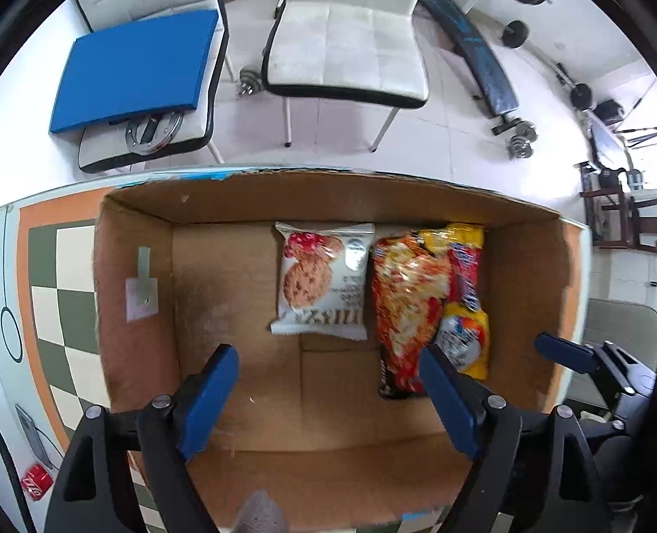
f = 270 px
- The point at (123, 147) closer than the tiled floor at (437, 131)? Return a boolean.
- true
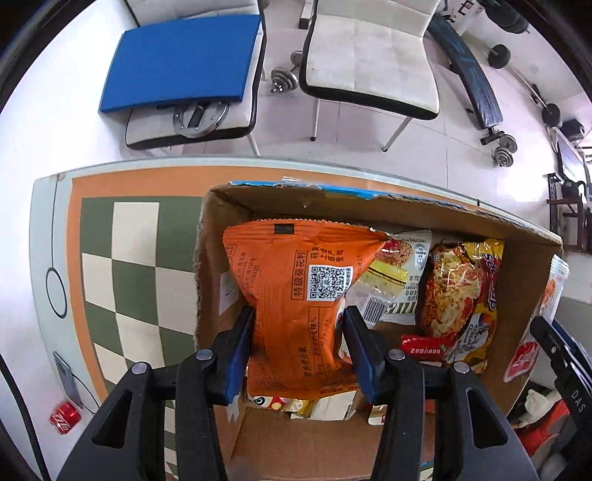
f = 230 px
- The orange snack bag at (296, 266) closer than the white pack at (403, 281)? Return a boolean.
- true
